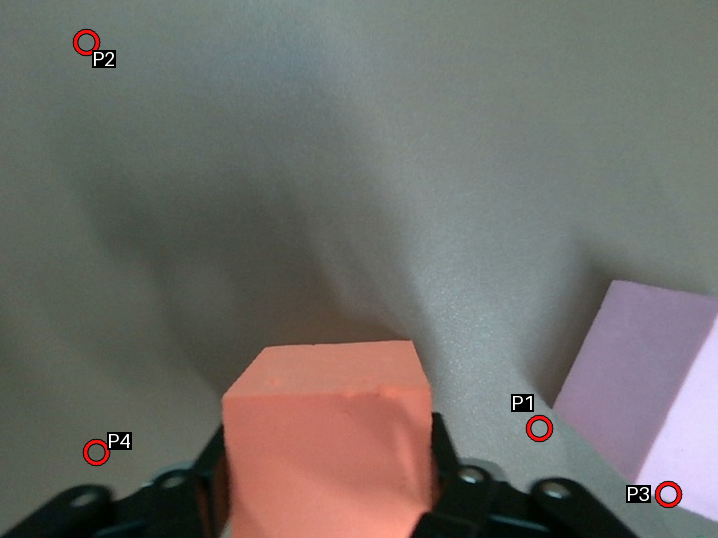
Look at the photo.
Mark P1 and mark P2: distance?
~24.5 cm.

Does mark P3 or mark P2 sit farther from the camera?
Mark P2.

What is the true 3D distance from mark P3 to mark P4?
~21.1 cm.

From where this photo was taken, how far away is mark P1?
~18.6 cm.

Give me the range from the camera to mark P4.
~18.6 cm.

